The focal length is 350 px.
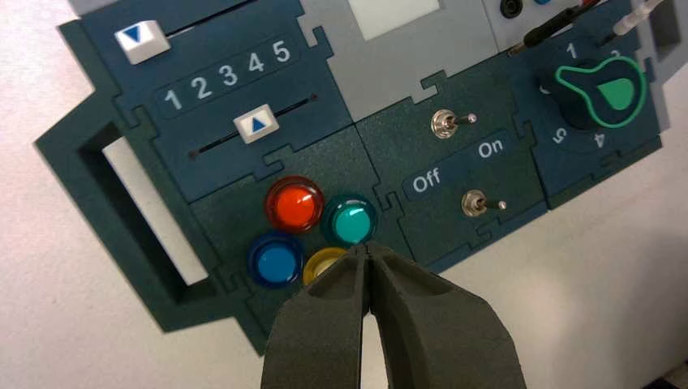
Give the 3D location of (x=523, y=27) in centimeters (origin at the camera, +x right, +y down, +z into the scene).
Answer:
(10.8, -10.2, 20.9)

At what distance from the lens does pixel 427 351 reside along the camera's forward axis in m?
0.070

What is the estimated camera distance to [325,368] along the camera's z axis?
2.71 inches

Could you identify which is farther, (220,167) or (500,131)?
(500,131)

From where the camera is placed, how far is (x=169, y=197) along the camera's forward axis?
7.11 inches

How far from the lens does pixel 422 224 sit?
21.5 cm

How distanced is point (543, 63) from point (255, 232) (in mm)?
201

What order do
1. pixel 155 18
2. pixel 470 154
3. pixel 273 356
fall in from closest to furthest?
pixel 273 356 → pixel 155 18 → pixel 470 154

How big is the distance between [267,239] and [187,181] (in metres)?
0.051

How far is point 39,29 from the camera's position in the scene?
227 mm

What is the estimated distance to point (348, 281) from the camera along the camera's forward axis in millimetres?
99

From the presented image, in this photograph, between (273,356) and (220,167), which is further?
(220,167)

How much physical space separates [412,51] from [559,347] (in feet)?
1.158

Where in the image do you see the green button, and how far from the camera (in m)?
(352, 222), 0.195 m

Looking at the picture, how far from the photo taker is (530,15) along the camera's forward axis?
0.684ft

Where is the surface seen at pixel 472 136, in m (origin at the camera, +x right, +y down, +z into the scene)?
(0.078, -0.037, 0.213)

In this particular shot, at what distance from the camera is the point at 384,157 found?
0.203 metres

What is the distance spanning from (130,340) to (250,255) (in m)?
0.162
